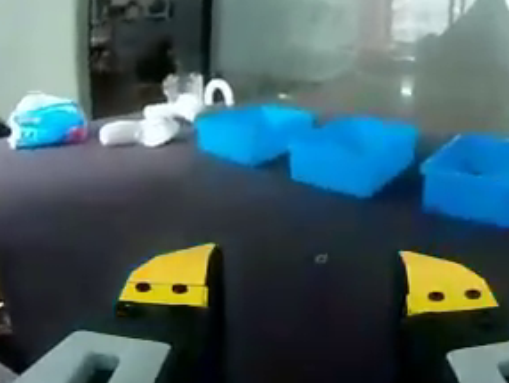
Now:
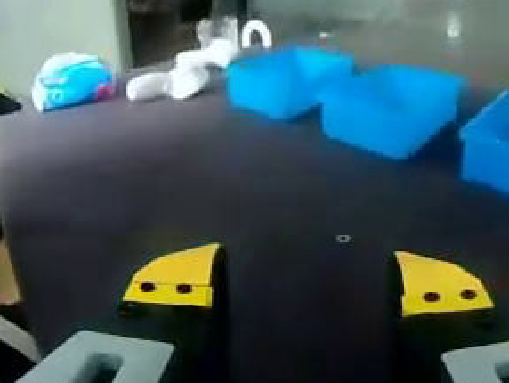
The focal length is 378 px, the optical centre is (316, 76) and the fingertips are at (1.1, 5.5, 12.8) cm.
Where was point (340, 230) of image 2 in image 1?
[318, 251]
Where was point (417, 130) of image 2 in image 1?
[379, 172]
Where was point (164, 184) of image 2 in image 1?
[139, 219]
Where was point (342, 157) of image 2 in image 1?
[310, 197]
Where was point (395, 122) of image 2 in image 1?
[359, 164]
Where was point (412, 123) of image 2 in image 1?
[374, 165]
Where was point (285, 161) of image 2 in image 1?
[258, 199]
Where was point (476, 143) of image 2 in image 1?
[436, 176]
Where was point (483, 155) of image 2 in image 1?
[443, 187]
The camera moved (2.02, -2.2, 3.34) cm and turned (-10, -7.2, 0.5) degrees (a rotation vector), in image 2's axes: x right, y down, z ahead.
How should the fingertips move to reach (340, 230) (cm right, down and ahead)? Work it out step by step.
Same point in image 1: (318, 251)
Lens distortion: too large to triangulate
Estimated depth ≈ 27.0 cm
Right of the camera ≈ 1.8 cm
Down from the camera ≈ 11.7 cm
From the fingertips = (right, down, depth) - fingertips = (1.8, 11.7, 27.0) - (1.1, 5.5, 12.8) = (0.7, 6.2, 14.2) cm
Between the fingers? no
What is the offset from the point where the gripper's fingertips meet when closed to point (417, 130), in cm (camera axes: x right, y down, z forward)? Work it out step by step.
Same point in image 1: (379, 172)
Lens distortion: small
Corrected for the turn = (379, 172) rotated by (10, 7.2, -0.5) degrees = (427, 105)
Parallax in y = 105 - 130 = -25 px
Pixels from centre = 105 - 76 = 29 px
Depth = (focal length · move down - pixels from centre · move ahead) / parallax = (378 · (-2.2) - 29 · 3.34) / (-25) = (-831.6 - 96.86) / (-25) = -928.46 / (-25) = 37.1 cm
Right of the camera ≈ 10.3 cm
Down from the camera ≈ 5.5 cm
From the fingertips = (right, down, depth) - fingertips = (10.3, 5.5, 37.1) - (1.1, 5.5, 12.8) = (9.2, 0.0, 24.3) cm
Between the fingers? no
